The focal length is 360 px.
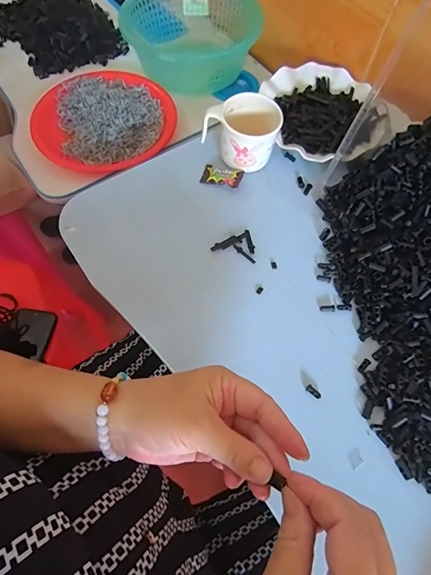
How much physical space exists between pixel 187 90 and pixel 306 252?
17.60 inches

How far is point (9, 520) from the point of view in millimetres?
192

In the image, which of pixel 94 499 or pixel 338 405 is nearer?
pixel 94 499

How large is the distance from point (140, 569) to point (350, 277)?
0.346 meters

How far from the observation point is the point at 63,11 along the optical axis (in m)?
0.680

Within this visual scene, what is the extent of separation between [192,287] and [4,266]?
482 millimetres

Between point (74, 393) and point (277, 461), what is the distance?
6.15 inches

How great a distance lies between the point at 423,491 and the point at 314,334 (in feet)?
0.581

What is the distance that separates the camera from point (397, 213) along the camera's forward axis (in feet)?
1.430

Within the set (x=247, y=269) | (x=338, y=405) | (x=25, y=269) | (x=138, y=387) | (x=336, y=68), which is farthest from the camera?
(x=25, y=269)

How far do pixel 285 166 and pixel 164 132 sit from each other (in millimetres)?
221

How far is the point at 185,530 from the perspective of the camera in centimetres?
37.1

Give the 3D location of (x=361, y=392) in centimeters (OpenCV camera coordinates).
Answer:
(15.5, 11.1, 38.3)

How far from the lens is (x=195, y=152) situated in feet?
1.663

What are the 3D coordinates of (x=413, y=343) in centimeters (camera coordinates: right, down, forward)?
(21.6, 6.2, 39.5)

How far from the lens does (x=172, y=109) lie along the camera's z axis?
2.025ft

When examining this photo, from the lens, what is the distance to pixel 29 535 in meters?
0.194

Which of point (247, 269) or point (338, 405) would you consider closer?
point (338, 405)

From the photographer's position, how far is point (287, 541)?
0.199 metres

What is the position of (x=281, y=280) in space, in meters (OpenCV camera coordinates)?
(0.079, -0.008, 0.435)

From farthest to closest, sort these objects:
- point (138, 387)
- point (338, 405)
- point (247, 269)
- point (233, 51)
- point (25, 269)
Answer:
point (25, 269) → point (233, 51) → point (247, 269) → point (338, 405) → point (138, 387)

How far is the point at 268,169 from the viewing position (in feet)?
1.629

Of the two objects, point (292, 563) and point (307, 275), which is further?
point (307, 275)
